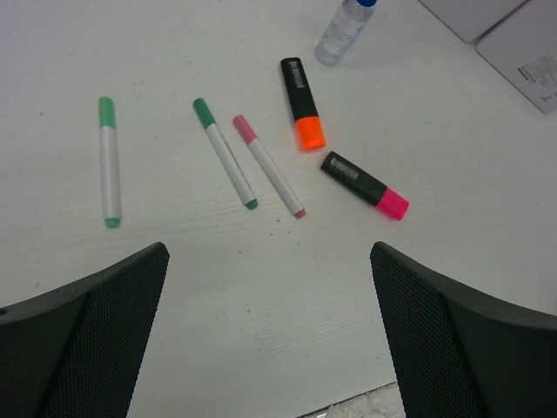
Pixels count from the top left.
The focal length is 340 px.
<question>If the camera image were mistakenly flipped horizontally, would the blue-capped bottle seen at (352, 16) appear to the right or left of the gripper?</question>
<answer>left</answer>
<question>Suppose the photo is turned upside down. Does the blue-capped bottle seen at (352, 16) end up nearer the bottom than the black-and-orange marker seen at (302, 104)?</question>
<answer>yes</answer>
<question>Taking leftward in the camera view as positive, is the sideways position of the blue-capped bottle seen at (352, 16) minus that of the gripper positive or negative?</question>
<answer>negative</answer>
